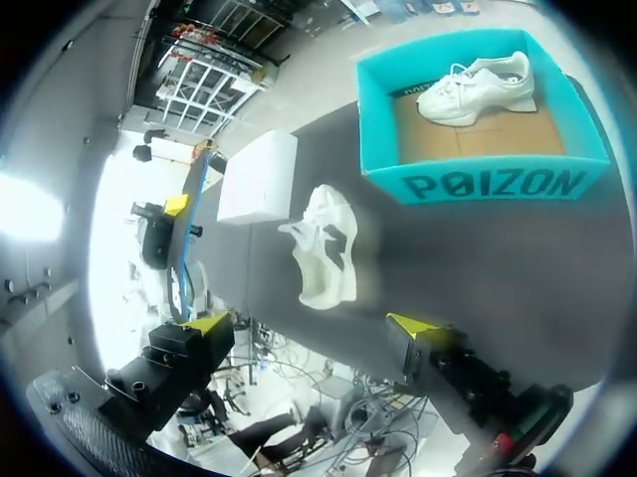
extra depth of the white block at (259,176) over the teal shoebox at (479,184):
15 inches.
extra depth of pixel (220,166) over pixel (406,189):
38 inches.
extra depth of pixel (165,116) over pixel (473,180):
116 inches.
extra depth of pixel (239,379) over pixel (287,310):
68 inches.
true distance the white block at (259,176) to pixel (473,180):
22 inches.
